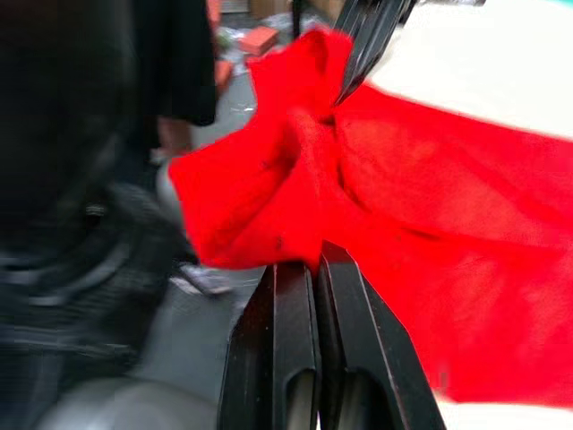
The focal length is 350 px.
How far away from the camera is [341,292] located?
69 millimetres

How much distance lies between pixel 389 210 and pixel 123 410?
21.1 cm

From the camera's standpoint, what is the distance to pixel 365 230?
112 millimetres

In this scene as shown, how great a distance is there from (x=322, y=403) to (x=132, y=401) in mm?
210

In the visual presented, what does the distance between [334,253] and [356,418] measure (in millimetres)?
31

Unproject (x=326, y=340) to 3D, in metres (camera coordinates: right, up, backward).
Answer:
(0.007, -0.023, -0.064)

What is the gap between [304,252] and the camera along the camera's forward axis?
75 millimetres

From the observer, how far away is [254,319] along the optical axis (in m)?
0.063

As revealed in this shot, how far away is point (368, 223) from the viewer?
11.3cm

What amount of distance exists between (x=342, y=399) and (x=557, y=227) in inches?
5.08

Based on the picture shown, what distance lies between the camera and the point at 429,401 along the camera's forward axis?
0.054 metres

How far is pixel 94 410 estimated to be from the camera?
21.8 centimetres

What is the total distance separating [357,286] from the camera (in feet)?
0.230

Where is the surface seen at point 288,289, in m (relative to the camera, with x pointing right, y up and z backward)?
(0.000, -0.015, -0.068)

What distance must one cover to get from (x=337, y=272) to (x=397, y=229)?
0.052m

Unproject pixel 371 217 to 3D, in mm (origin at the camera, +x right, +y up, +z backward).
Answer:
(27, -2, -114)

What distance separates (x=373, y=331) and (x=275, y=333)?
18 mm

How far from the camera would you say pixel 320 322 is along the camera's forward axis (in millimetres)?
68
